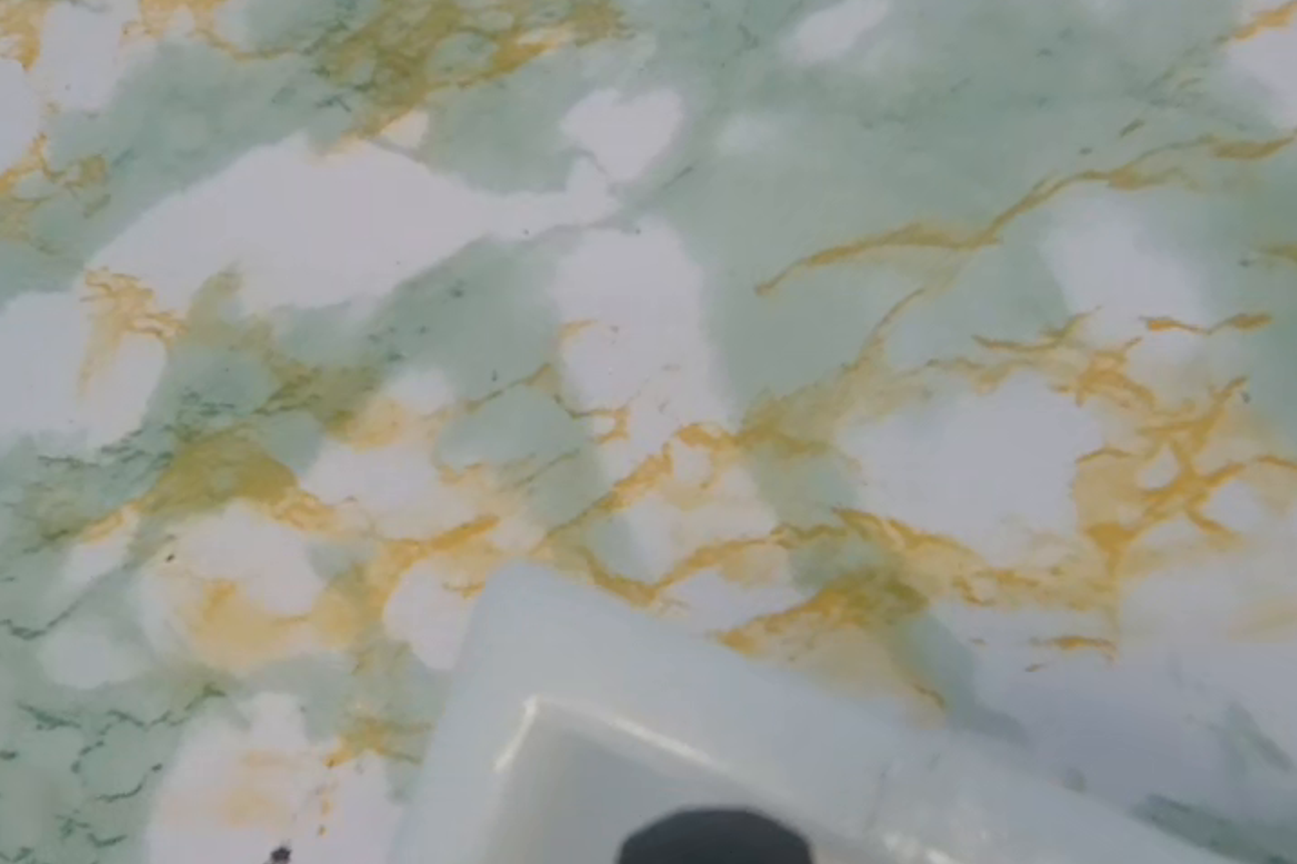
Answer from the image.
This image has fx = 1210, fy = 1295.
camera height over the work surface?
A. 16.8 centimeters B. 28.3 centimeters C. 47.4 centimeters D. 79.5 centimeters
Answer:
A
